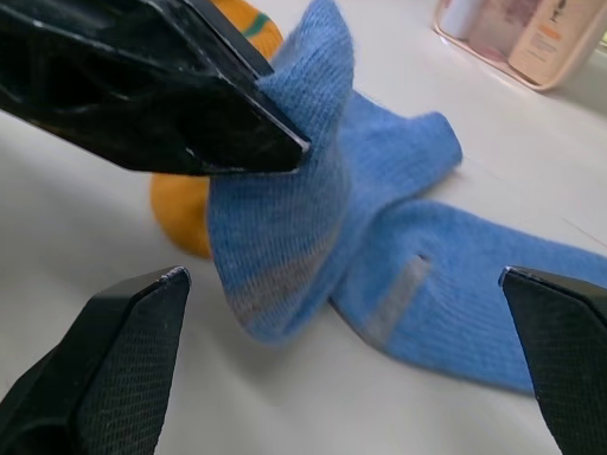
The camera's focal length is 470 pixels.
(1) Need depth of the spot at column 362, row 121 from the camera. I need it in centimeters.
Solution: 22.8 cm
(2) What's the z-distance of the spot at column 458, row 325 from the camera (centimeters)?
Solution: 15.6 cm
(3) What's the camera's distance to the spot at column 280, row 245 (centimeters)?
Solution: 9.7 cm
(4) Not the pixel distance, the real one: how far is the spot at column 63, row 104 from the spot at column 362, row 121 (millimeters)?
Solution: 173 mm
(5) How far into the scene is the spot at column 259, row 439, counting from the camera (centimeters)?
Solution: 12.5 cm
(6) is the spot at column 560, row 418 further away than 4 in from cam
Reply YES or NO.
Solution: NO
